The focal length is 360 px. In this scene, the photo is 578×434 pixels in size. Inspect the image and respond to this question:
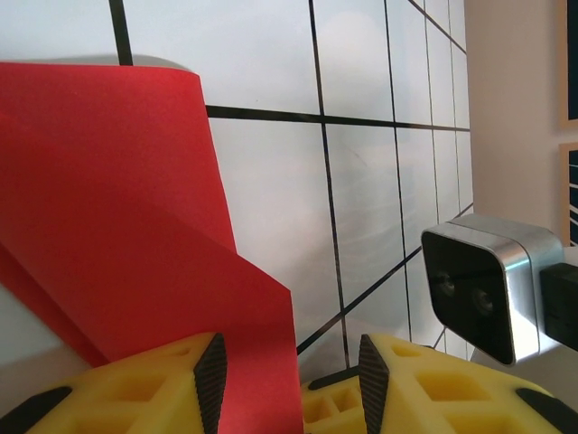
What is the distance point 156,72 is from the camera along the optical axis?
95mm

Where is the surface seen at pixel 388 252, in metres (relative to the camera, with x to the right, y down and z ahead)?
(0.068, 0.023, 0.241)

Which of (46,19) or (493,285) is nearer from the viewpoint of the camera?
(46,19)

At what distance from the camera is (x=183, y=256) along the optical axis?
3.93 inches

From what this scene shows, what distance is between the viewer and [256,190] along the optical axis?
0.136 metres

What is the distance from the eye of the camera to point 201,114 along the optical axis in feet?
0.357

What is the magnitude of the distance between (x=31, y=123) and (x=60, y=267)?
31mm

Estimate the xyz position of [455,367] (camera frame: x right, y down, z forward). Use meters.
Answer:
(0.034, 0.030, 0.071)

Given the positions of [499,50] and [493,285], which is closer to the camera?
[493,285]

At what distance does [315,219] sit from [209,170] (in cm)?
7.0

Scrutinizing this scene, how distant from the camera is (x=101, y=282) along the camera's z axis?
8.6 centimetres

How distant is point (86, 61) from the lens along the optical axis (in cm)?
8.6

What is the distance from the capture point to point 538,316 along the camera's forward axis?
107mm

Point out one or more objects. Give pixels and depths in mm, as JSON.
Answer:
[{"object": "red paper", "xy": [117, 208], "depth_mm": 88}]

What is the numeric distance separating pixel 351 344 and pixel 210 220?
125mm

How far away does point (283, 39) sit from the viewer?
149 mm

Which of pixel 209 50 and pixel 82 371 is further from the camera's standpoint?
pixel 209 50

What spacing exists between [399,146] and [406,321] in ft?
0.429
